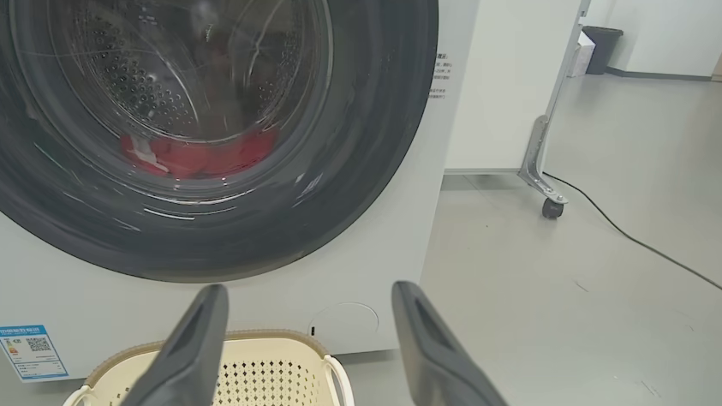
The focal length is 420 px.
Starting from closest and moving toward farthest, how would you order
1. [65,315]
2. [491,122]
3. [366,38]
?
[366,38]
[65,315]
[491,122]

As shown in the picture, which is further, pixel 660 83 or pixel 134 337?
pixel 660 83

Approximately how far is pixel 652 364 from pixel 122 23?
0.897 metres

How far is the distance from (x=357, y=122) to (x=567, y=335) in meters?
0.583

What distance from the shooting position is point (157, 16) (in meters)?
0.402

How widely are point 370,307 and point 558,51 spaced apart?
839mm

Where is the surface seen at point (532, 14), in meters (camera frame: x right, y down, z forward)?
(0.380, -0.422, 1.019)

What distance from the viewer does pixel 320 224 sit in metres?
0.450

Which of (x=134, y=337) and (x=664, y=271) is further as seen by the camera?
(x=664, y=271)

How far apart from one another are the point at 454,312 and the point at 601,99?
1.981 meters

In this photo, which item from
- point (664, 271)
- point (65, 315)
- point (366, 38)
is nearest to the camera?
point (366, 38)

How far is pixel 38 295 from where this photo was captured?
17.74 inches

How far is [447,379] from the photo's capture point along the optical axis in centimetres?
7.7

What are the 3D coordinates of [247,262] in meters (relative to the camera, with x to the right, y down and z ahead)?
(-0.124, 0.066, 0.449)

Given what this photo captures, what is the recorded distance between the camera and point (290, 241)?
450mm

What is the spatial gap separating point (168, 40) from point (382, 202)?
0.291 meters

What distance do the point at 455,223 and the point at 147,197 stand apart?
801 mm

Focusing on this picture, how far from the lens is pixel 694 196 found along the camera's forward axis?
135.4 centimetres

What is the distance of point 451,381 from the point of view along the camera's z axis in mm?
77

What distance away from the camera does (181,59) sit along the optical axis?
432 mm

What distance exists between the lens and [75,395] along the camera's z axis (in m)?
0.378

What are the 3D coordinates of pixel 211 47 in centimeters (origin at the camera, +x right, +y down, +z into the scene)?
(-15.5, -16.1, 43.0)

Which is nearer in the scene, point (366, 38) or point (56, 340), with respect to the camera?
point (366, 38)
